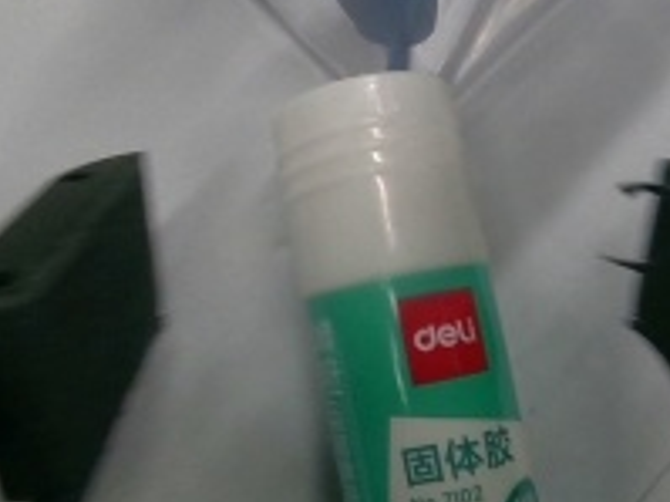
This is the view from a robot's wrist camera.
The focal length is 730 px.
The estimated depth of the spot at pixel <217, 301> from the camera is 4.4 in.
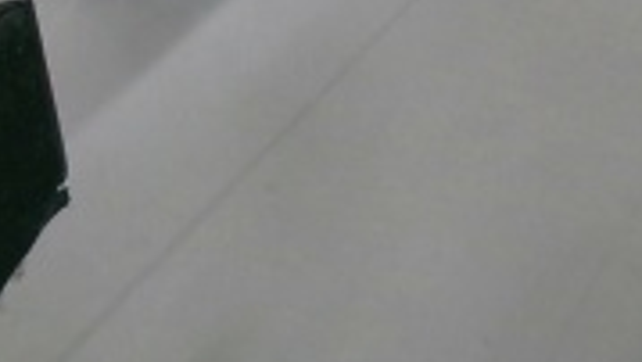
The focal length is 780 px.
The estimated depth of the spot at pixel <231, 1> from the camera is 9.0 in.
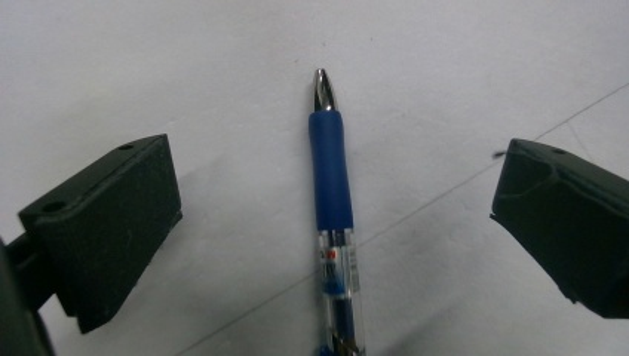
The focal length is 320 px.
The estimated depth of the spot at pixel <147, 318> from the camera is 4.0 in.
